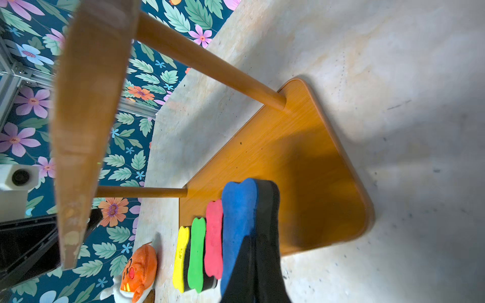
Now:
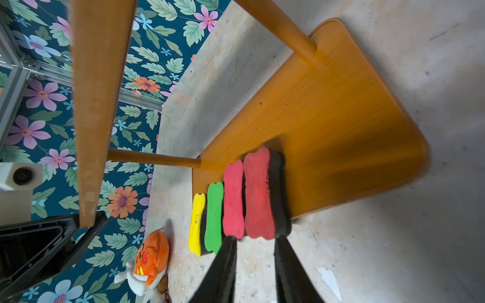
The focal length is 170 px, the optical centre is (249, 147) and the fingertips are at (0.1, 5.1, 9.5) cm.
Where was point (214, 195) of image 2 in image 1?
[197, 231]
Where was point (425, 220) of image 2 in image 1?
[377, 276]
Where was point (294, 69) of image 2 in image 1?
[269, 116]
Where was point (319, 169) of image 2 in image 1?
[288, 215]
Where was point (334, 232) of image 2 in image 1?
[304, 273]
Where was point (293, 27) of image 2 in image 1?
[261, 88]
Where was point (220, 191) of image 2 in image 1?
[202, 228]
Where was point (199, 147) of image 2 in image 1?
[188, 170]
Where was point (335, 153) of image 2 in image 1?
[301, 202]
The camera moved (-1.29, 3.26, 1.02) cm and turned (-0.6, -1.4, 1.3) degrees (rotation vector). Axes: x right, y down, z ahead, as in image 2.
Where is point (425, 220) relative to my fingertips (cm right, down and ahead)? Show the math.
In image 1: (377, 276)
Lens distortion: small, but non-square pixels can throw off triangulation
Estimated depth ≈ 9.1 cm
Right of the camera ≈ 9.4 cm
Down from the camera ≈ 3.7 cm
From the fingertips = (right, down, depth) - fingertips = (9.4, 3.7, 9.1) - (0.1, 5.1, 9.5) = (9.3, -1.4, -0.4) cm
Between the fingers? no
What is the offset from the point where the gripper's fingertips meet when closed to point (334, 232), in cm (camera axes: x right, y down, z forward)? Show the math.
In image 1: (304, 273)
Lens distortion: small, but non-square pixels can throw off triangulation
Estimated depth ≈ 12.4 cm
Right of the camera ≈ 6.2 cm
Down from the camera ≈ 5.8 cm
From the fingertips = (right, down, depth) - fingertips = (6.2, 5.8, 12.4) - (0.1, 5.1, 9.5) = (6.1, 0.7, 2.9) cm
Between the fingers? no
